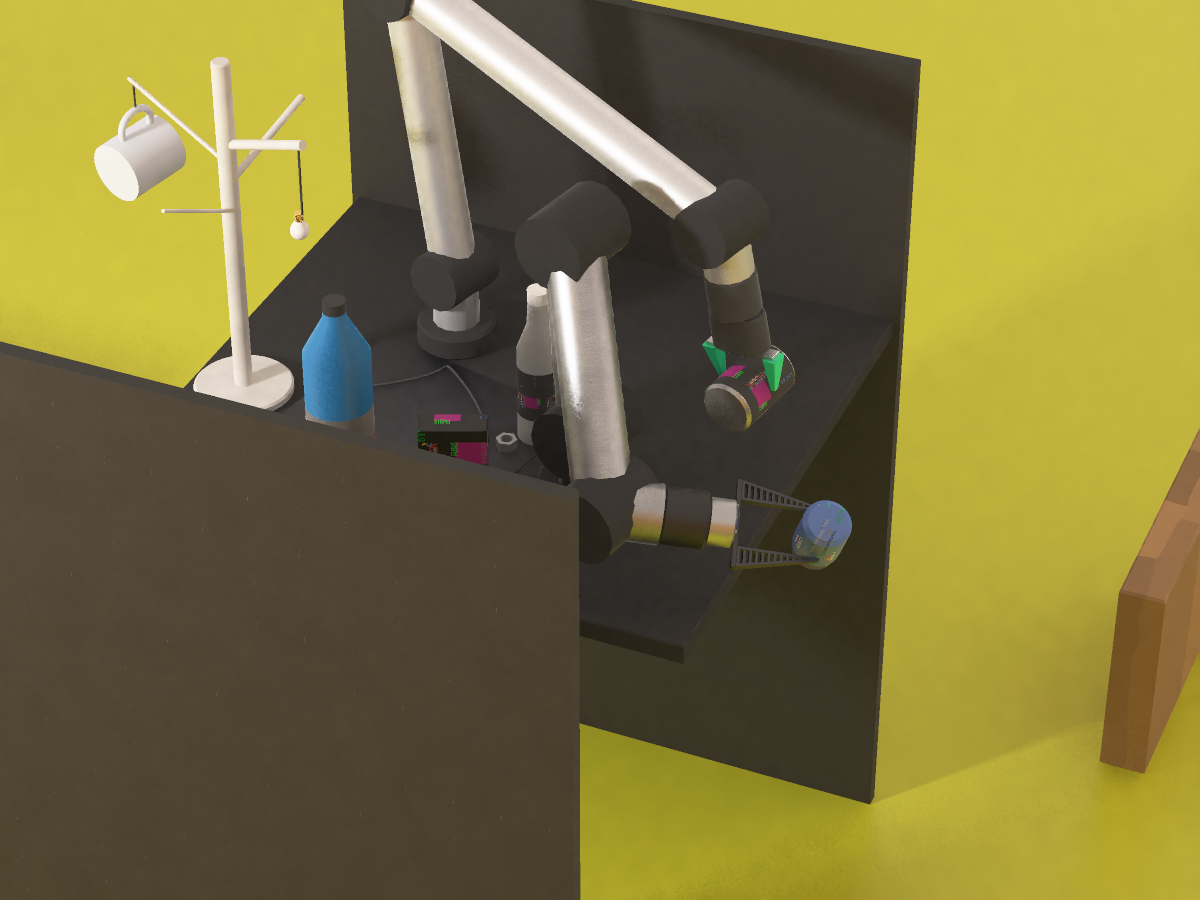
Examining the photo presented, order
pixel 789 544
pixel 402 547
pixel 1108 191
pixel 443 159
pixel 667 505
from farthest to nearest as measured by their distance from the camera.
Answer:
pixel 1108 191 → pixel 789 544 → pixel 443 159 → pixel 667 505 → pixel 402 547

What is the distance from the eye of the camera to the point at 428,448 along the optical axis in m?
4.324

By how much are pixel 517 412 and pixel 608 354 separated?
0.377 metres

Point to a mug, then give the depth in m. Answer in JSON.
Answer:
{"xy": [139, 155], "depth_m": 4.539}

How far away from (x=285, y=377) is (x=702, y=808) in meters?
1.106

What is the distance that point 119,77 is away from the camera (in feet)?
23.603

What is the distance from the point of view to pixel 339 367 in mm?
4307

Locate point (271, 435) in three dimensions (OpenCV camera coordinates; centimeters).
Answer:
(-36.5, -1.6, 380.1)

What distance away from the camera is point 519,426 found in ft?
15.010

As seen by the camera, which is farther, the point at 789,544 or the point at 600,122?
the point at 789,544

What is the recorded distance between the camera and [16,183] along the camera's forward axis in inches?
269.69

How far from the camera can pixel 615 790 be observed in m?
5.378

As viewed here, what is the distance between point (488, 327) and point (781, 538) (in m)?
0.648

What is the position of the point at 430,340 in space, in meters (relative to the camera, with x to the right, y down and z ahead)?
(-0.234, -0.151, 4.730)

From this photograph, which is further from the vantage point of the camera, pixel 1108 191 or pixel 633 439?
pixel 1108 191

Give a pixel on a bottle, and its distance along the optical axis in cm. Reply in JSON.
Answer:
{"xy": [534, 364], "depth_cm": 449.6}

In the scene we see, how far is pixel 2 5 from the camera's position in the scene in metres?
7.448

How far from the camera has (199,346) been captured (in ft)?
20.936

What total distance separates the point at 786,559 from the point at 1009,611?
158.1 cm
